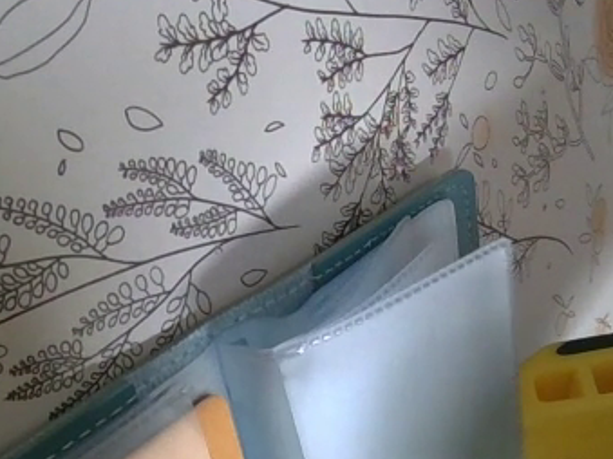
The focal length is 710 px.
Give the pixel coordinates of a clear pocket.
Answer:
(396, 373)

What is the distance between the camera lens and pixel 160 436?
0.106 meters

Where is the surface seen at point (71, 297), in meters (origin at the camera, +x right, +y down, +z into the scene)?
(-0.034, 0.010, 0.099)

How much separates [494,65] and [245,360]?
113 mm

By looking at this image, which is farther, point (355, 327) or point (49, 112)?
point (355, 327)

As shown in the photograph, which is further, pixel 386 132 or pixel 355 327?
pixel 386 132

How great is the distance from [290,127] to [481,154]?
0.075 metres

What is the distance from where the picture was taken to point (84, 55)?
0.097 m

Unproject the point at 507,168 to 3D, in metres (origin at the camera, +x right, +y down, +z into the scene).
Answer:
(0.054, -0.016, 0.202)

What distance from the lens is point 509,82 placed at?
197 millimetres

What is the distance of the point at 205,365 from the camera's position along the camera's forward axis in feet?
0.383

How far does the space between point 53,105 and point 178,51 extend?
0.024 metres

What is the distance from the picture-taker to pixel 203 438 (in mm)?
113

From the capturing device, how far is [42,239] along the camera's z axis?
0.095 metres

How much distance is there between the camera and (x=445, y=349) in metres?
0.151

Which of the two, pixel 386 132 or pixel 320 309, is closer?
pixel 320 309

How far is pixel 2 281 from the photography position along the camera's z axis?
0.091 meters

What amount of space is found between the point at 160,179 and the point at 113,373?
3.1cm
